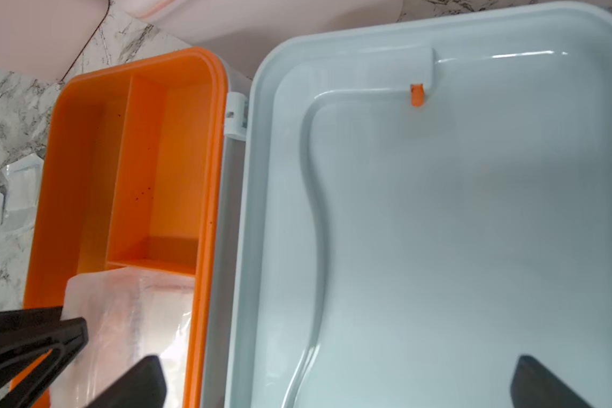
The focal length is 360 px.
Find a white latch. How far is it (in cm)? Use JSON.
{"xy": [236, 106], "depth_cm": 17.3}
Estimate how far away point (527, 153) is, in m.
0.15
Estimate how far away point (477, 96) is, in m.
0.16
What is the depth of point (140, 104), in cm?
22.1
